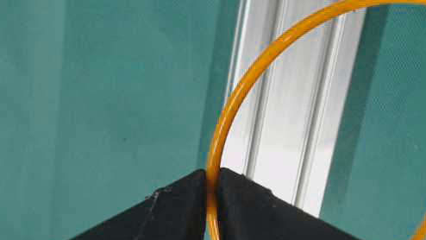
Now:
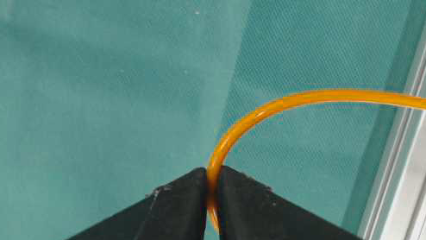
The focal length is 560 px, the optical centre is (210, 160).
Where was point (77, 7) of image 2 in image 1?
out of view
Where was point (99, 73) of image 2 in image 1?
out of view
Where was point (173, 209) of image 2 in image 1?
on the gripper
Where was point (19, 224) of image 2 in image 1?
out of view
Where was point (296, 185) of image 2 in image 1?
out of view
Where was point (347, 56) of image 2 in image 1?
out of view
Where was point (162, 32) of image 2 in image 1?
out of view
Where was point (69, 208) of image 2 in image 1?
out of view
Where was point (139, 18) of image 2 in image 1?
out of view
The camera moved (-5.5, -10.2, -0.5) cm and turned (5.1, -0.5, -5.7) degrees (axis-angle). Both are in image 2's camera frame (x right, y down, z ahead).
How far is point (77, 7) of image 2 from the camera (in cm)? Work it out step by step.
Match in image 1: out of view, so can't triangulate
Depth by eye ≈ 27.0 cm
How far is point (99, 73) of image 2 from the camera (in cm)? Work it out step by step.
Match in image 1: out of view, so can't triangulate
Depth by eye ≈ 27.9 cm
